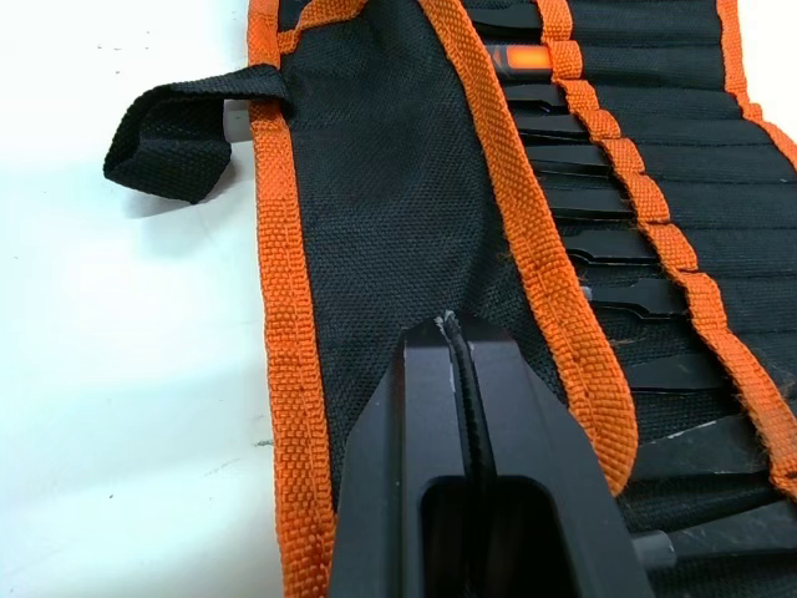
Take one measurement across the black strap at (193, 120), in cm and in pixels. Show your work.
Actual span ≈ 3.9 cm
Endpoints: (135, 189), (236, 71)
Span in pixels = √((236 − 135)² + (189 − 71)²) = 155 px
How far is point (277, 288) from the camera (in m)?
0.102
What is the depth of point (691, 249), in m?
0.119
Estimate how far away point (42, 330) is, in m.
0.102
